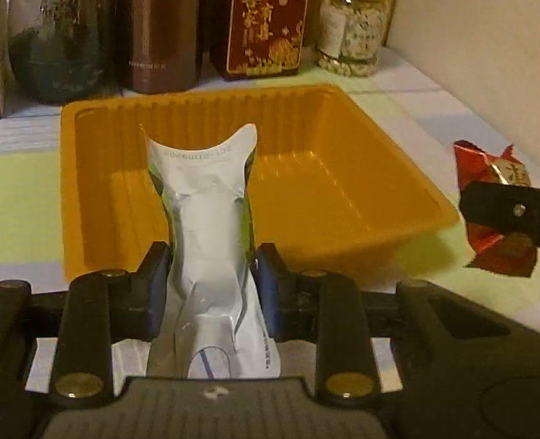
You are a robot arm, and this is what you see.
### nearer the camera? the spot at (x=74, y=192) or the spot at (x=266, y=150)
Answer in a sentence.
Depth-wise, of the spot at (x=74, y=192) and the spot at (x=266, y=150), the nearer is the spot at (x=74, y=192).

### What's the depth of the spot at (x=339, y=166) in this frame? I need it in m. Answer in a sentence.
The scene depth at the spot at (x=339, y=166) is 0.433 m.

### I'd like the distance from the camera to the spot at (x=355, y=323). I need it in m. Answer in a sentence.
The spot at (x=355, y=323) is at a depth of 0.085 m.

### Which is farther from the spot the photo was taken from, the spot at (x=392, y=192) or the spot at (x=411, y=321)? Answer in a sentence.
Measured from the camera, the farther of the spot at (x=392, y=192) and the spot at (x=411, y=321) is the spot at (x=392, y=192).

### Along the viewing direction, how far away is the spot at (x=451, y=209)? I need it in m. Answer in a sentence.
The distance between the lens and the spot at (x=451, y=209) is 0.327 m.

